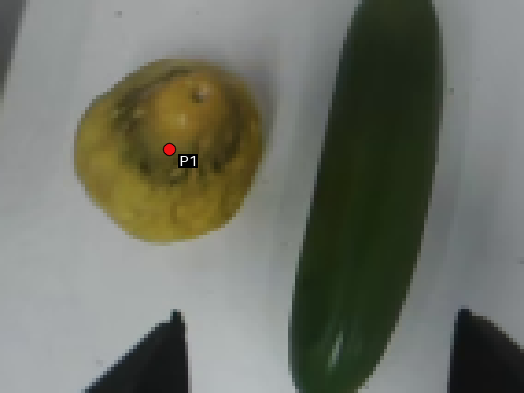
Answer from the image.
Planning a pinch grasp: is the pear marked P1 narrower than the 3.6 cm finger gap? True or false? False.
